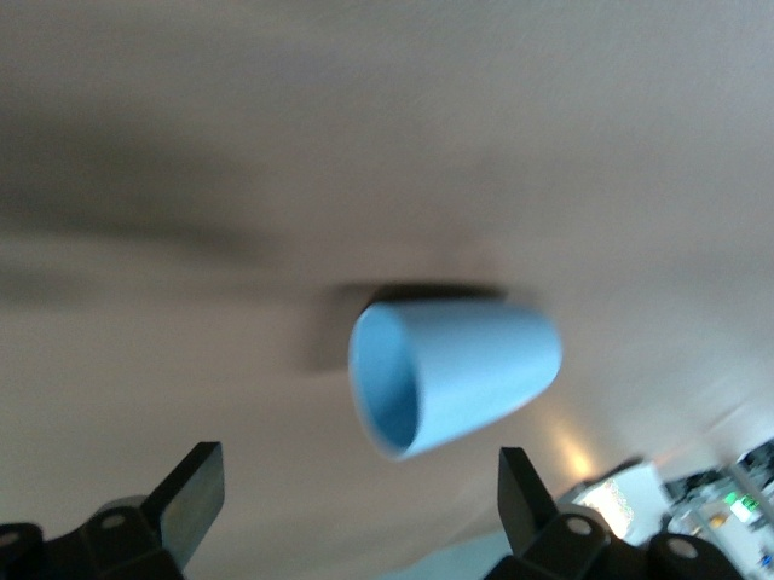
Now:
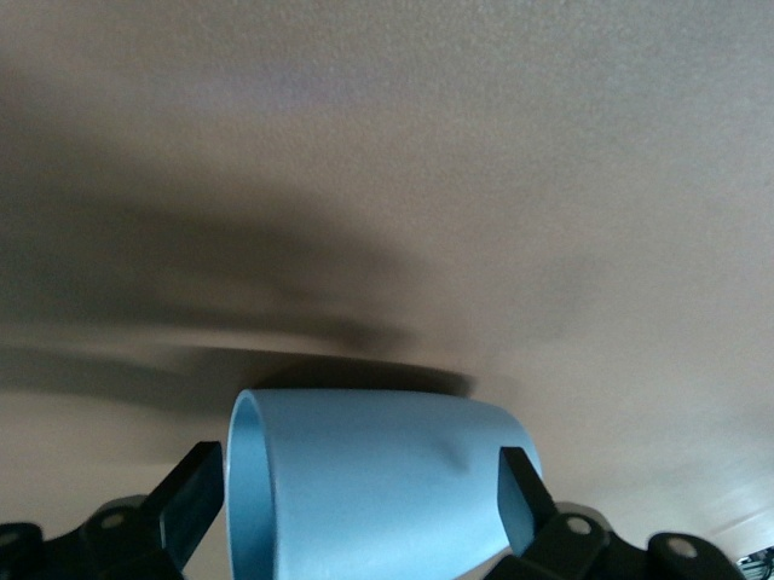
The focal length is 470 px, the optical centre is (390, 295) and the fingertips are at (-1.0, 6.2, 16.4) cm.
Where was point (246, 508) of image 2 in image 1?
[379, 380]
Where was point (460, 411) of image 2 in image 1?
[503, 310]
